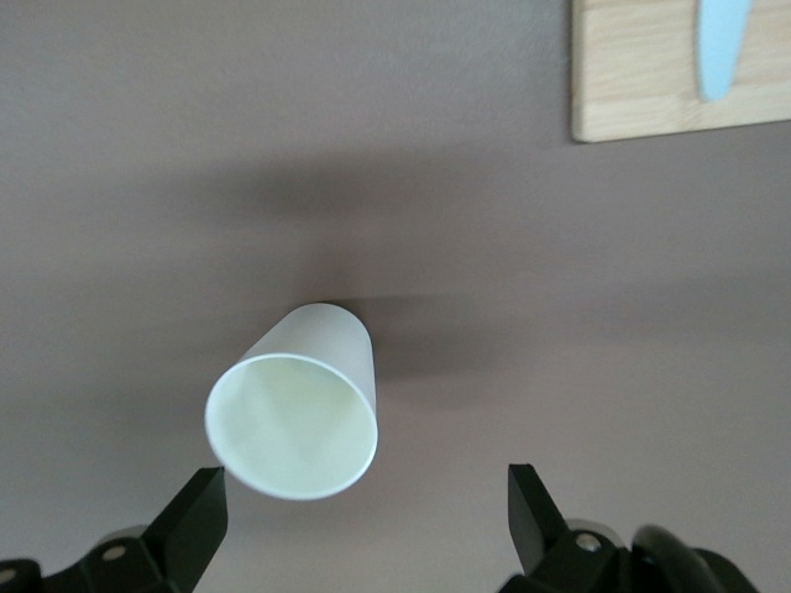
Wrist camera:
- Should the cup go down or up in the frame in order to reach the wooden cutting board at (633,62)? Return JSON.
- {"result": "up"}
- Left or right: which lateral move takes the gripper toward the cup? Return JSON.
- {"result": "left"}
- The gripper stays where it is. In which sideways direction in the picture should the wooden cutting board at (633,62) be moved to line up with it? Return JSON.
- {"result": "left"}
